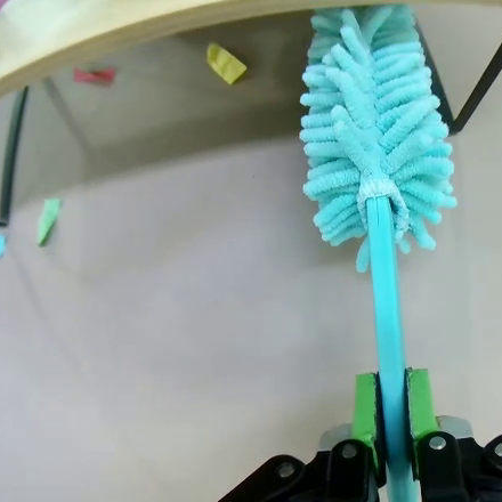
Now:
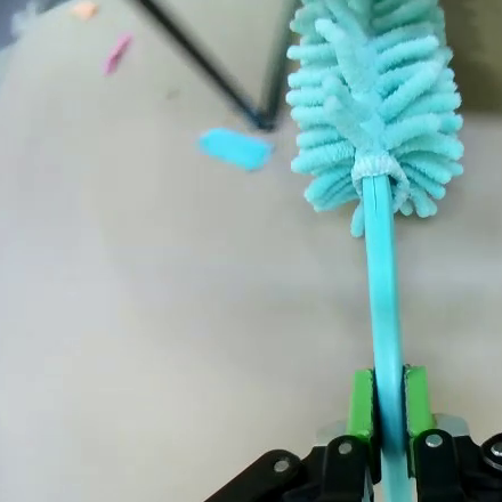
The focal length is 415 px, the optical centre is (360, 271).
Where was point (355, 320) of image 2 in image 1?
[52, 327]
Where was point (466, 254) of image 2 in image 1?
[107, 262]
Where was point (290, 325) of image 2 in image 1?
[21, 342]
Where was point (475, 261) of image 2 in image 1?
[114, 265]
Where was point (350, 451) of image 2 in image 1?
on the gripper
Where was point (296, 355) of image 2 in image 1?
[27, 362]
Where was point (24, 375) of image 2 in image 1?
out of view
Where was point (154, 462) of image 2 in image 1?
out of view
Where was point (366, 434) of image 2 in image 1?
on the gripper
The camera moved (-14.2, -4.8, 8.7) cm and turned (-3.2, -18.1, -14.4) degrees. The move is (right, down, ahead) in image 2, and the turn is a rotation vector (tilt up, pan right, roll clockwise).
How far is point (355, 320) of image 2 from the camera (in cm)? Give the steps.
Same point in image 1: (52, 327)
Lens distortion: too large to triangulate
Estimated depth ≈ 22.4 cm
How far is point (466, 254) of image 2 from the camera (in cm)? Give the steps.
Same point in image 1: (107, 262)
Lens distortion: too large to triangulate
Estimated depth ≈ 21.9 cm
